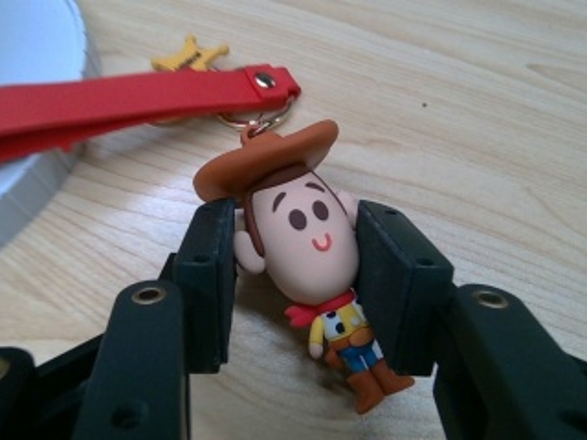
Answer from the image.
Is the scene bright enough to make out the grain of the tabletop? Yes, the scene is bright enough for the wood grain to show.
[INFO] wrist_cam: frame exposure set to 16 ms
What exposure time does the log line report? 16 ms
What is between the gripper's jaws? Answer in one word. Figurine
What depth does the camera see the little cowboy toy at 307,248 at? Round it. Around 8 cm
What's the depth of the red strap at 103,105 in this frame? Round it. Around 11 cm
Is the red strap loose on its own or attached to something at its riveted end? It is attached to a metal ring at its riveted end.
